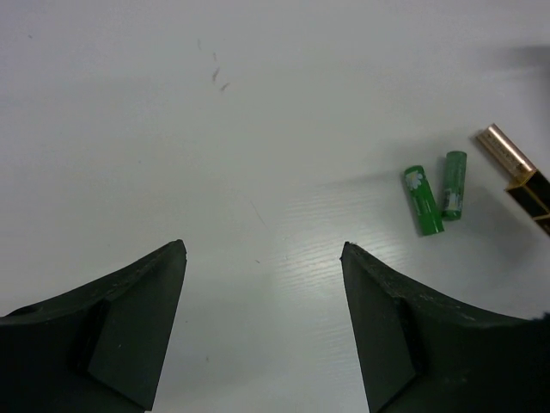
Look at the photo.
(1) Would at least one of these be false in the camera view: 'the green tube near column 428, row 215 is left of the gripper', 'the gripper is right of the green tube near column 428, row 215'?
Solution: yes
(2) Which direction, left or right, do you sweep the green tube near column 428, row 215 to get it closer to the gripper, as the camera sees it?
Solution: left
